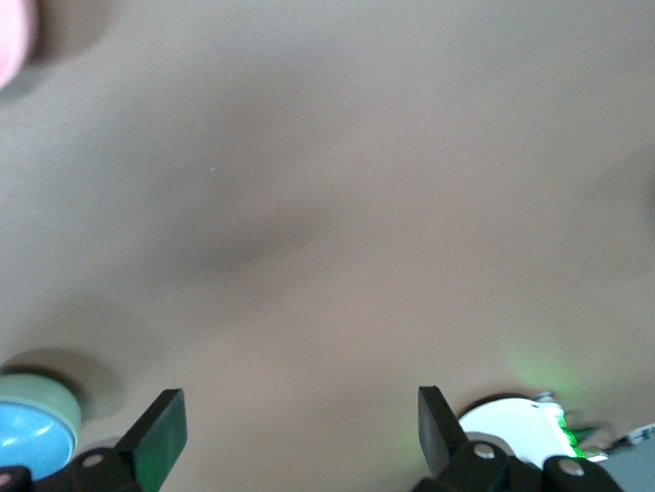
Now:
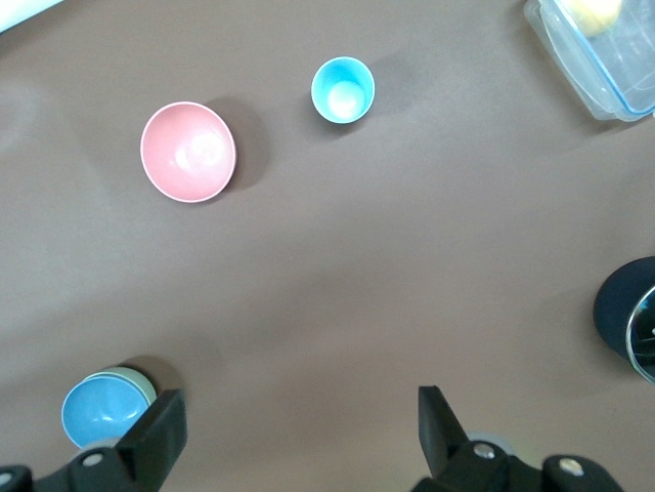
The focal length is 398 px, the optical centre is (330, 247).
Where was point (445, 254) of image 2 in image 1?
[471, 118]
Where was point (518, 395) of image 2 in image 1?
[560, 292]
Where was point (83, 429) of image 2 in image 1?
out of view
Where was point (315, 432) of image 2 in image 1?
[305, 382]
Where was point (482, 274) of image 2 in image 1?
[527, 141]
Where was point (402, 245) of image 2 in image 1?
[399, 114]
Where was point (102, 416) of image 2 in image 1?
[3, 439]
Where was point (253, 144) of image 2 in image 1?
out of view
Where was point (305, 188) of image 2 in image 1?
[203, 30]
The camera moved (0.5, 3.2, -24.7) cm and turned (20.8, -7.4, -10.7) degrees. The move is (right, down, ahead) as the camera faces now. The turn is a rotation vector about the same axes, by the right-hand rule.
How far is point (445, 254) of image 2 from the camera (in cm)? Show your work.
Match in image 1: (471, 118)
Lens distortion: small
With the camera's turn undone = (471, 118) rotated by (-20.8, 7.4, 10.7) degrees = (534, 297)
Parallax in x = 534 - 445 = 89 px
Pixels from centre = 534 - 330 = 204 px
Depth = (focal length * move right - pixels from centre * move ahead) / parallax = (398 * 0.5 - 204 * (-24.7)) / 89 = (199 - (-5038.8)) / 89 = 5237.8 / 89 = 58.9 cm
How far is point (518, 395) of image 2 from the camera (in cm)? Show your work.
Match in image 1: (560, 292)
Lens distortion: small
With the camera's turn undone = (560, 292) rotated by (-20.8, 7.4, 10.7) degrees = (646, 526)
Parallax in y = 526 - 395 = 131 px
Pixels from centre = 526 - 247 = 279 px
Depth = (focal length * move down - pixels from centre * move ahead) / parallax = (398 * 3.2 - 279 * (-24.7)) / 131 = (1273.6 - (-6891.3)) / 131 = 8164.9 / 131 = 62.3 cm
